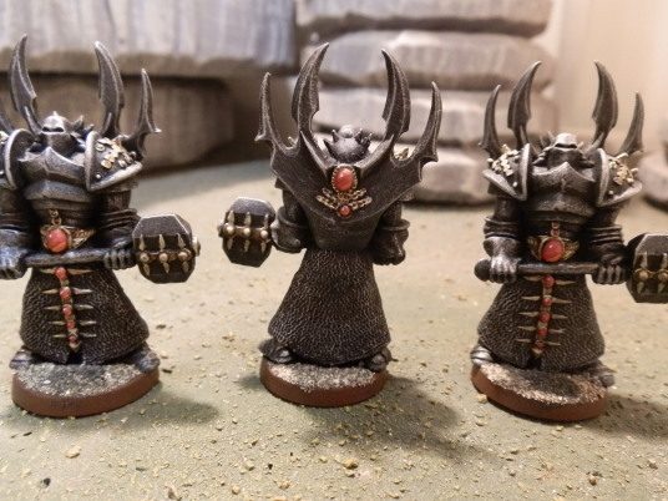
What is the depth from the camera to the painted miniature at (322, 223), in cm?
10.1
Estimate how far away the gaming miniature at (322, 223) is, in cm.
10.1
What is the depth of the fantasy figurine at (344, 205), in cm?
10.1
